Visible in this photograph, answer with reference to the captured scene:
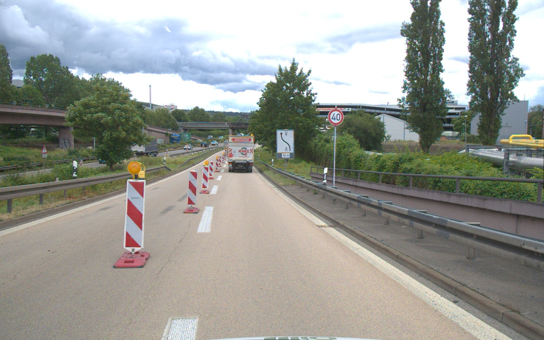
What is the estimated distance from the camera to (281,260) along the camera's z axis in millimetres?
7612

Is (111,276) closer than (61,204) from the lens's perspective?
Yes

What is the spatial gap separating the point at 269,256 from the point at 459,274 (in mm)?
3122

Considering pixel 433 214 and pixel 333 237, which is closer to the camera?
pixel 433 214

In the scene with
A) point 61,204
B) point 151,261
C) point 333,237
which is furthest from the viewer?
point 61,204

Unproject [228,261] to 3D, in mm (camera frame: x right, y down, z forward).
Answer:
(-781, 1465, 7470)

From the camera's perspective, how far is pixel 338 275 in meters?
6.63

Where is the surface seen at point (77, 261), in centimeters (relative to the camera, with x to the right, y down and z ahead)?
(-320, 144, 737)

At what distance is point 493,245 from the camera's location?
5.96 m

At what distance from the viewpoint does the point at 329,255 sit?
26.4ft

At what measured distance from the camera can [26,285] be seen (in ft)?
19.2

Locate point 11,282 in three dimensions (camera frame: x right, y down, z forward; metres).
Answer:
(-3.47, 1.44, 5.98)

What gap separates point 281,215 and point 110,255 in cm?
723

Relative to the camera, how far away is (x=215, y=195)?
70.3ft

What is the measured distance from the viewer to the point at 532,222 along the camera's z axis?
282 inches

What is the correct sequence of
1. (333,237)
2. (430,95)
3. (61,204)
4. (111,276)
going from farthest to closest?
(430,95) > (61,204) > (333,237) > (111,276)

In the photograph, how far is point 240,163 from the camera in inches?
1738

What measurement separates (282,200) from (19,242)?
39.1 feet

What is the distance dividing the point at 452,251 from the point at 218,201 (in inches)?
471

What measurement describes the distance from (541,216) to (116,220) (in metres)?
9.96

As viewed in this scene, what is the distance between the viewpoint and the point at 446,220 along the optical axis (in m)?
8.35

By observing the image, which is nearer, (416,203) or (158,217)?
(416,203)

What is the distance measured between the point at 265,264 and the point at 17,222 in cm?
723
